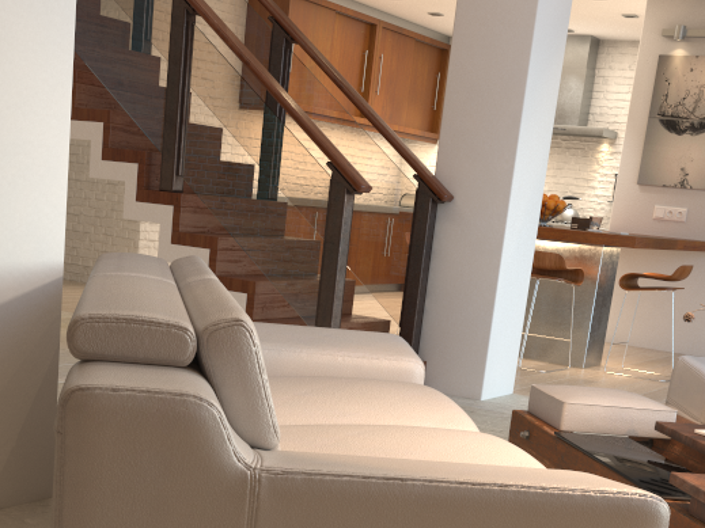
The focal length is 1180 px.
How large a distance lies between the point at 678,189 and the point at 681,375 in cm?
576

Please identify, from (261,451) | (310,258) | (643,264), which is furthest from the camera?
(643,264)

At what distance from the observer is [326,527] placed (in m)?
2.03

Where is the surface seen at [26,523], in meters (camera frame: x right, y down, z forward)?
(-0.93, 0.72, 3.26)

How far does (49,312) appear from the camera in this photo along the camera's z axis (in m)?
3.49

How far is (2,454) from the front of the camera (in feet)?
11.0

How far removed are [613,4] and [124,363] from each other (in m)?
9.67

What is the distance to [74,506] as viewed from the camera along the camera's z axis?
1.96 m

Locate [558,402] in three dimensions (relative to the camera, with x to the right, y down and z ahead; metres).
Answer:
(0.69, 0.47, 4.03)

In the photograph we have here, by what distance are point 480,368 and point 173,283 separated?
3528mm

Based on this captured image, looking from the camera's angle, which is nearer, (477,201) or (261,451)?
(261,451)

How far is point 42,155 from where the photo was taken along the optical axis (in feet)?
11.2

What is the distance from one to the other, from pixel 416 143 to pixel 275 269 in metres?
8.62

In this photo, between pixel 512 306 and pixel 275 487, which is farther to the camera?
pixel 512 306

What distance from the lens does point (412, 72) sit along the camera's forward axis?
13.6m

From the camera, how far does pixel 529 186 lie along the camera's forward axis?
6.56 m

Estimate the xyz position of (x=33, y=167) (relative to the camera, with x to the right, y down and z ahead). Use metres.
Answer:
(-0.89, -0.27, 3.39)

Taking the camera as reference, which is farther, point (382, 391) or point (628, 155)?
point (628, 155)

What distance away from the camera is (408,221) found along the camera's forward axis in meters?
6.59

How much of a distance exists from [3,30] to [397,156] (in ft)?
36.8

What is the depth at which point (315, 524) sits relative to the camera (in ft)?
6.65

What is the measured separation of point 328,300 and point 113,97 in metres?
1.90

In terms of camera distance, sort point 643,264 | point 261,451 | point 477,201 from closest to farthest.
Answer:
point 261,451
point 477,201
point 643,264
